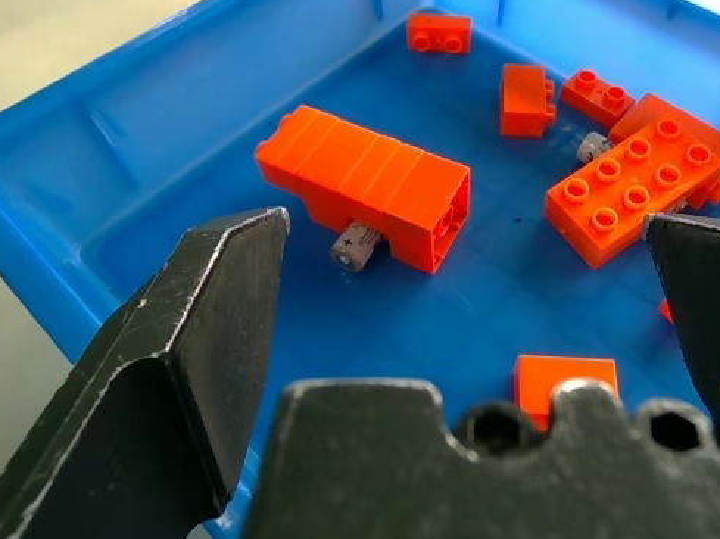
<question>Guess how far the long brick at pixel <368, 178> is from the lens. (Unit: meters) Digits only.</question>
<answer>0.204</answer>
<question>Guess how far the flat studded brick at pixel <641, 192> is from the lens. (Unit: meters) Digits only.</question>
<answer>0.211</answer>
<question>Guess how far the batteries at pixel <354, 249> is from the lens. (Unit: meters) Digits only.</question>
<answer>0.206</answer>
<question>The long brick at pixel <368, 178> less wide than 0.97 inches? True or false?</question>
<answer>false</answer>
